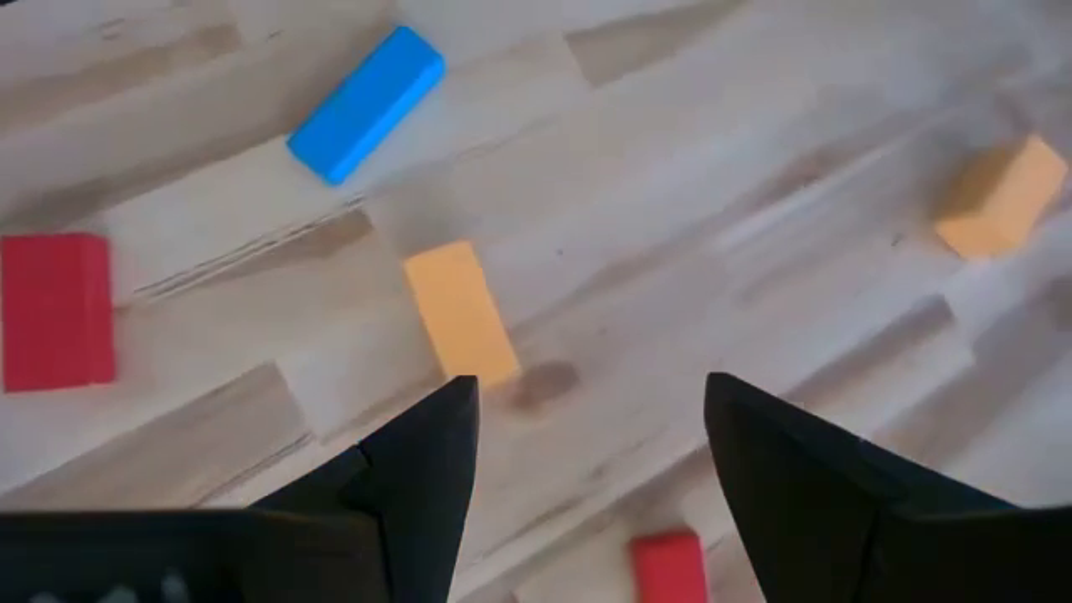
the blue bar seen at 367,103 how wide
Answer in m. 0.028 metres
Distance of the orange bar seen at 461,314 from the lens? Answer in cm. 22.5 centimetres
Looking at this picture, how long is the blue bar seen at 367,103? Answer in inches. 3.0 inches
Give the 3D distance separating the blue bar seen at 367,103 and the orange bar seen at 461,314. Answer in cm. 10.2 centimetres
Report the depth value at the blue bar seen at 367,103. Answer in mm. 236 millimetres
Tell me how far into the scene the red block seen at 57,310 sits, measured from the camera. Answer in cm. 20.8 centimetres
